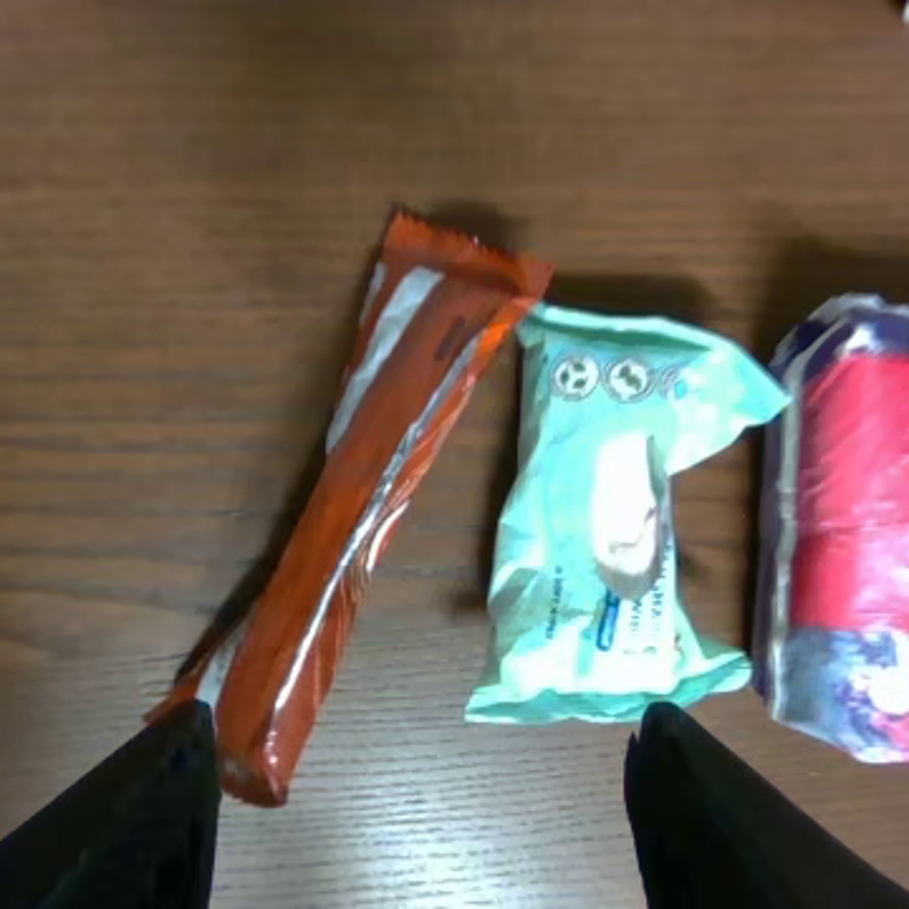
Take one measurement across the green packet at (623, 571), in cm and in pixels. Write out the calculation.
Physical size ≈ 11.8 cm
Edge pixels: (603, 721), (659, 318)
Size in pixels = √((659 - 603)² + (721 - 318)²) = 407 px
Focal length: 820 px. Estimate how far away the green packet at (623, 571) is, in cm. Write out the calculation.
Distance = focal length × physical size / size in pixels = 820 × 11.8 / 407 = 23.8 cm
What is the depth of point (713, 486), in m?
0.271
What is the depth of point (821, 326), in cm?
23.8
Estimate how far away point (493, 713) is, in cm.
23.7
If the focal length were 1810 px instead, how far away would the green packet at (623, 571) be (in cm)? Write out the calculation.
Distance = focal length × physical size / size in pixels = 1810 × 11.8 / 407 = 52.5 cm
